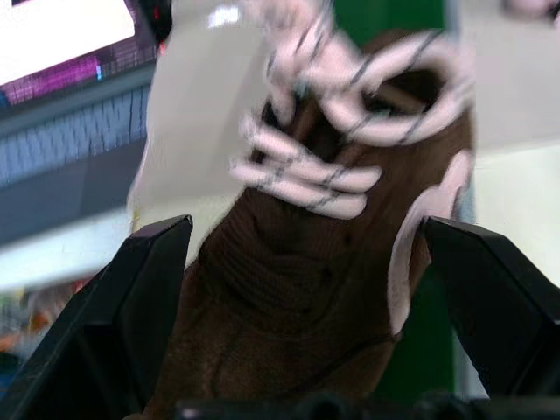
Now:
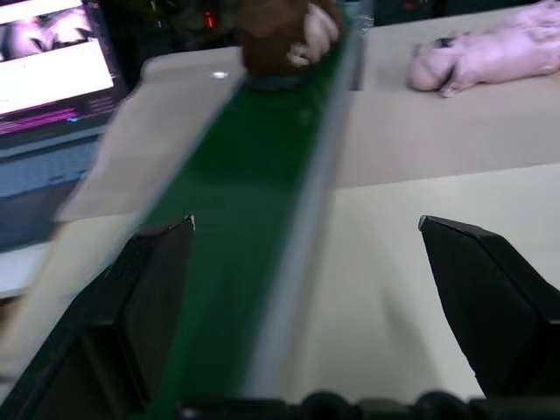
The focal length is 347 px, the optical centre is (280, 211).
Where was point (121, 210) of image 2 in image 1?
[194, 194]
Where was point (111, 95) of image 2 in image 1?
[135, 41]
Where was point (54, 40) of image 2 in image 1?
out of view
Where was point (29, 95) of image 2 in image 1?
[47, 50]
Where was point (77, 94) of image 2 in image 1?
[99, 43]
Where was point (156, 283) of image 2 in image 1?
on the gripper
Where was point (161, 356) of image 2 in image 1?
on the gripper
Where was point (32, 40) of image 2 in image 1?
out of view
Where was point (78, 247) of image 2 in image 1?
hidden
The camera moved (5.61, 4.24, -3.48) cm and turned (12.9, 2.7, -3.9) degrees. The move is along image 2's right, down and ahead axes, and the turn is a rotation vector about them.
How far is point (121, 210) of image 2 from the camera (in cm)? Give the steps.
Same point in image 1: (194, 194)
Lens distortion: small
Corrected for the turn = (194, 194) rotated by (-12.9, -2.7, 3.9) degrees = (174, 266)
Shift in y = 266 - 210 = 56 px
Pixels from centre = 266 - 211 = 55 px
Depth = (focal length * move down - pixels from centre * move ahead) / shift = (347 * 4.24 - 55 * (-3.48)) / 56 = (1471.28 - (-191.4)) / 56 = 1662.68 / 56 = 29.7 cm
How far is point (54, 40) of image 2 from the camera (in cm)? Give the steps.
Same point in image 1: out of view, so can't triangulate
Depth ≈ 47.8 cm
